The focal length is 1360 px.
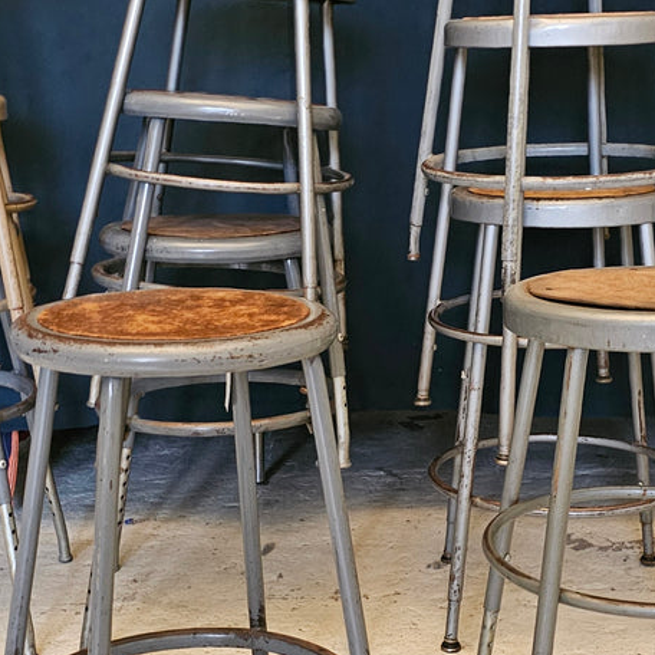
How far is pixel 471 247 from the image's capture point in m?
3.01

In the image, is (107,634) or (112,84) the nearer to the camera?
(107,634)

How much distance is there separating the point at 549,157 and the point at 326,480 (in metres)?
1.49

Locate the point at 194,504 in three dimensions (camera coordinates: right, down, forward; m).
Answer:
(-0.28, 0.38, 2.93)

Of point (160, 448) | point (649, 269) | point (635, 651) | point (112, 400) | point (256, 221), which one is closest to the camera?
point (112, 400)

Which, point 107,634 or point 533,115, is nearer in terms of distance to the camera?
point 107,634

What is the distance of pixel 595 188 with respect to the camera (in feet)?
6.90

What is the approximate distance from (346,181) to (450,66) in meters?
0.71

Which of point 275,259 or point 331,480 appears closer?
point 331,480

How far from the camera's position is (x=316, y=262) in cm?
229

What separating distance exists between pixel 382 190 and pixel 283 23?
1.37ft

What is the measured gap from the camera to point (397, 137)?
2.93m

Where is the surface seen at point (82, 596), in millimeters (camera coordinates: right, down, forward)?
(-428, 473, 2452)

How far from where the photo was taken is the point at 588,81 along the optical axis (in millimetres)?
2717

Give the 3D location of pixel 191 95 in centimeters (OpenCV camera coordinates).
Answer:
(-22, -38, 224)

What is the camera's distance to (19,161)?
295 cm

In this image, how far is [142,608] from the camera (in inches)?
93.8

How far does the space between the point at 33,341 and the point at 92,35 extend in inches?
60.9

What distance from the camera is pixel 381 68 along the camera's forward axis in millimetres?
2905

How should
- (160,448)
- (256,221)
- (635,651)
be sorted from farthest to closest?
(160,448) > (256,221) > (635,651)

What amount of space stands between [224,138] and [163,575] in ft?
3.28

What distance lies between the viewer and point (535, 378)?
173 centimetres

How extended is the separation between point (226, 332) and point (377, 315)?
153 centimetres
